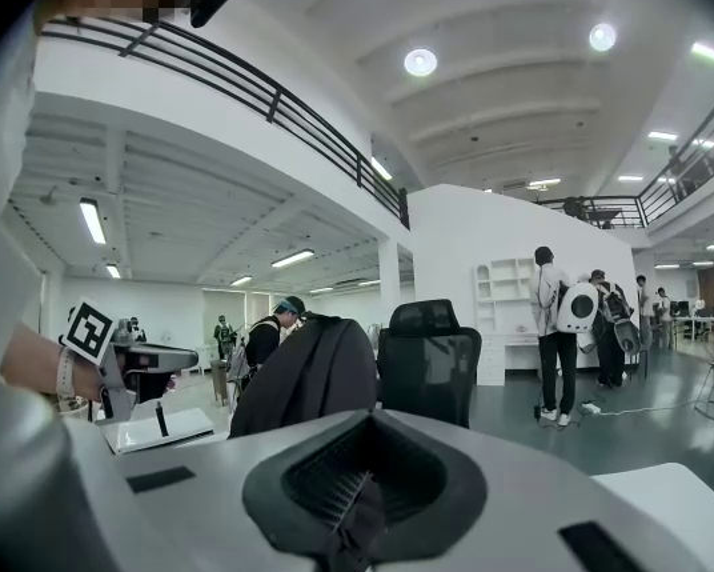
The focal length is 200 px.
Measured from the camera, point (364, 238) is 3.60 m away.
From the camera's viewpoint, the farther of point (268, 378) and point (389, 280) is point (389, 280).
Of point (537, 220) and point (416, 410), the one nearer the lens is point (416, 410).
